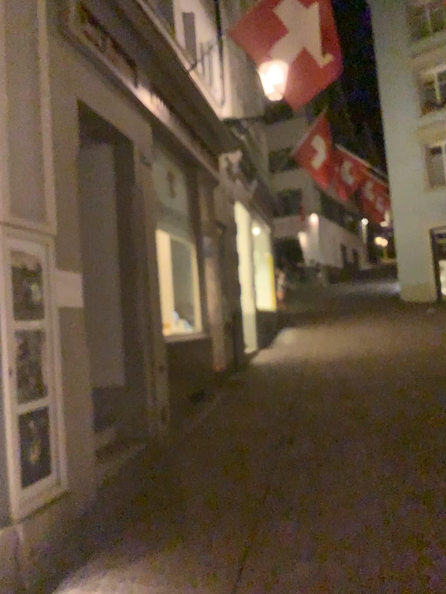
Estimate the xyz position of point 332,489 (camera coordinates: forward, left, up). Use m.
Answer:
(3.65, -0.80, -1.44)

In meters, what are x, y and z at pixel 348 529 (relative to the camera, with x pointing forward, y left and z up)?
(3.09, -0.77, -1.46)

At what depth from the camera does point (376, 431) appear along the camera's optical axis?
4742 millimetres

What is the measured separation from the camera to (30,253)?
9.80ft

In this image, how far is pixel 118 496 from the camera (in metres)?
3.74

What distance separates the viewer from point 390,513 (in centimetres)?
324

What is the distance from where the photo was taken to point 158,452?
4.66 metres

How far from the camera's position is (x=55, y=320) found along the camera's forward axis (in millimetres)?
3191

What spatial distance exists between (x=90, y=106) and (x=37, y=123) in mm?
1474

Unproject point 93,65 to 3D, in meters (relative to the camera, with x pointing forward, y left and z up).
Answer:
(4.52, 1.16, 2.02)

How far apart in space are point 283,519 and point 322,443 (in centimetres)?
145

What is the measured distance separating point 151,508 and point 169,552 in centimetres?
61

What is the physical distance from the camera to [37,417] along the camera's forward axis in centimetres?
298

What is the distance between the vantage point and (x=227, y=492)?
148 inches

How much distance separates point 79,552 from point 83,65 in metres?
3.72

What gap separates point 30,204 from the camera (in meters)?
3.00

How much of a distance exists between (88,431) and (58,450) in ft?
2.24

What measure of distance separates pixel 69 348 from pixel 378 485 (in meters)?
2.40
